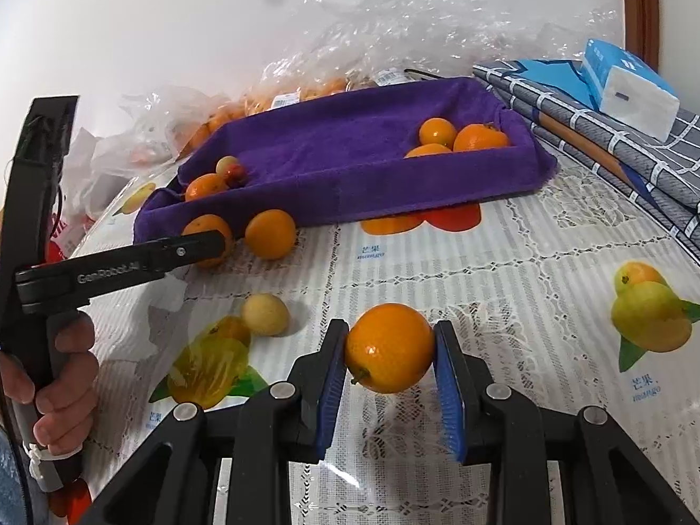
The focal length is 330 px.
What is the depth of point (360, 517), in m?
0.092
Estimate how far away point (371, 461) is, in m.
0.109
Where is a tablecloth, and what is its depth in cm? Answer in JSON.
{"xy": [543, 310], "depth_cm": 15.0}
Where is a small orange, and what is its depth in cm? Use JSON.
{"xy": [388, 349], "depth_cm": 10.0}
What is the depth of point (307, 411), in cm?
7.1
